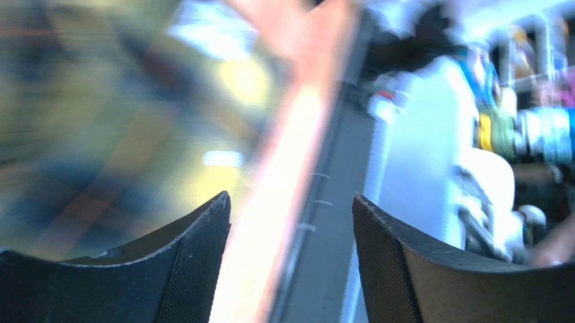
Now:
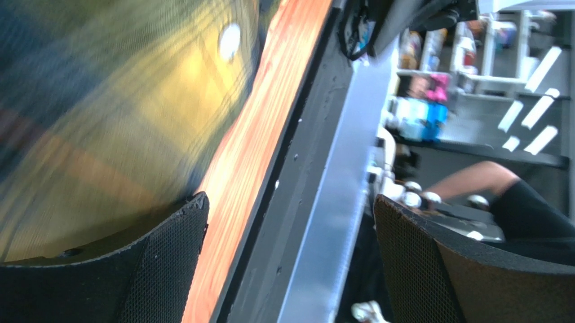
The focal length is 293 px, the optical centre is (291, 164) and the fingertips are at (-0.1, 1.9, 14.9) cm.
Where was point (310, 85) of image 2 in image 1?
[333, 151]
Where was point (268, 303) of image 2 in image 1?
out of view
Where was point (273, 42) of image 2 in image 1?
[274, 129]
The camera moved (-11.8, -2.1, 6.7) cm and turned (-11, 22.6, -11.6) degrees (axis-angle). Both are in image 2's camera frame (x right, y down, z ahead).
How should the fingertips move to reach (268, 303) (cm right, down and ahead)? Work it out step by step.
In image 1: out of view, so can't triangulate
Estimated depth ≈ 30.6 cm
Right of the camera ≈ -2.4 cm
Down from the camera ≈ 14.7 cm
From the fingertips = (right, down, depth) − fingertips = (-2.4, 14.7, 30.6) − (-0.1, 1.9, 14.9) = (-2.3, 12.8, 15.7) cm
Between the fingers? no
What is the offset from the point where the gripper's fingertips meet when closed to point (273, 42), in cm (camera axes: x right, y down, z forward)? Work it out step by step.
In image 1: (274, 129)
Lens distortion: small
With the camera's turn undone = (274, 129) rotated by (11, -22.6, 11.6) degrees = (161, 46)
Disparity in x = 161 − 273 = -112 px
Pixels from centre = 161 − 291 = -130 px
Depth = (focal length × move right − pixels from centre × move ahead) / disparity = (293 × (-11.8) − (-130) × 6.7) / (-112) = (-3457.4 − (-871)) / (-112) = -2586.4 / (-112) = 23.1 cm
Right of the camera = (x − centre x) × depth / focal length = (273 − 291) × 23.1 / 293 = -1.4 cm
Down from the camera = (y − centre y) × depth / focal length = (42 − 164) × 23.1 / 293 = -9.6 cm
From the fingertips = (right, down, depth) − fingertips = (-1.4, -9.6, 23.1) − (-0.1, 1.9, 14.9) = (-1.3, -11.5, 8.2) cm
Between the fingers? no
